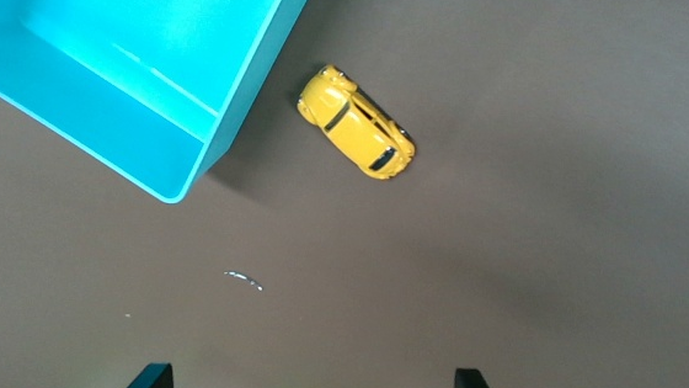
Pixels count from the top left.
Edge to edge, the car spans 4.5 centimetres.
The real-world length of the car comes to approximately 10.6 centimetres.
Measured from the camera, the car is 38.3 centimetres away.
